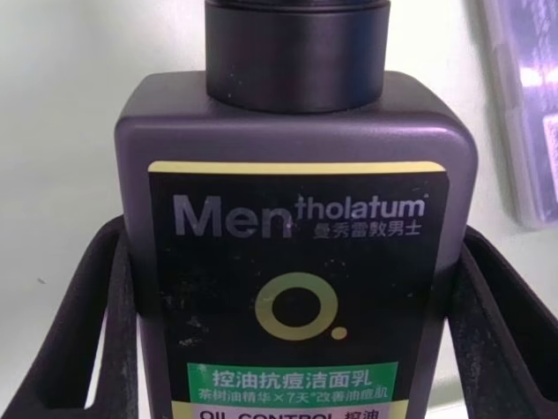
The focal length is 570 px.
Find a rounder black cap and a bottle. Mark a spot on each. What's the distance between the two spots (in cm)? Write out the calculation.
Rounder black cap: pixel (296, 9), depth ≈ 9.9 cm
Bottle: pixel (296, 157), depth ≈ 10.4 cm
Difference across the image ≈ 2.5 cm
Depth difference = 10.4 − 9.9 = 0.5 cm
Total distance = √(difference across the image² + depth difference²) = √(2.5² + 0.5²) = 2.5 cm
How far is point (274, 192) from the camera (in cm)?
10.7
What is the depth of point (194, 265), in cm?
11.5
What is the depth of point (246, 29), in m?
0.103
